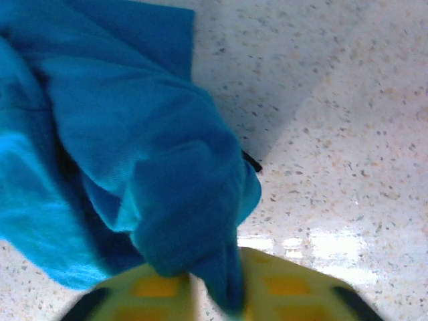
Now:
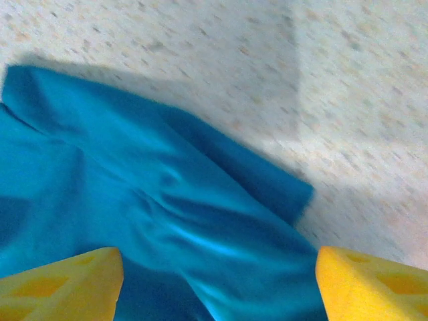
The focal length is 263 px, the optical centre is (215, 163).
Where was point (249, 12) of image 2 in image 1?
out of view
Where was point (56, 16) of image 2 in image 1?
out of view
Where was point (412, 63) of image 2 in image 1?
out of view
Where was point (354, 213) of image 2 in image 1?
[286, 80]
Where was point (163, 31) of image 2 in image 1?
out of view
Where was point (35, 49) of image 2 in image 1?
out of view
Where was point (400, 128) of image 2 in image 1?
out of view
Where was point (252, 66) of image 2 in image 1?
out of view
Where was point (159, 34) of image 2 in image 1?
out of view
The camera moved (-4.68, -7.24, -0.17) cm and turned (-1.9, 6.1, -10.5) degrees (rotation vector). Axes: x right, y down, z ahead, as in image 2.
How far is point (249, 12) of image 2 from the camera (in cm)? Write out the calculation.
In image 1: out of view, so can't triangulate
Estimated depth ≈ 13.0 cm
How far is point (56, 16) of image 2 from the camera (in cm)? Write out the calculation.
In image 1: out of view, so can't triangulate
Estimated depth ≈ 13.7 cm
